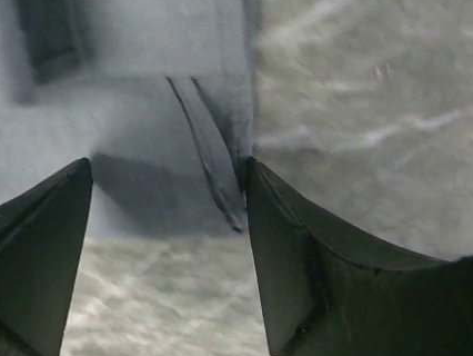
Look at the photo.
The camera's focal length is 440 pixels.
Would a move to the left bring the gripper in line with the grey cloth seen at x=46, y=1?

Yes

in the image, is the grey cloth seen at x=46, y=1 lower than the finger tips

No.

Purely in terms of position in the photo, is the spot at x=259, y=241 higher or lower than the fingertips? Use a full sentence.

In the photo, the spot at x=259, y=241 appears lower than the fingertips.

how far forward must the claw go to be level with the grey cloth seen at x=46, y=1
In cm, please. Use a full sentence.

Along where the gripper points, the separation between its tips and the grey cloth seen at x=46, y=1 is 3.3 centimetres.

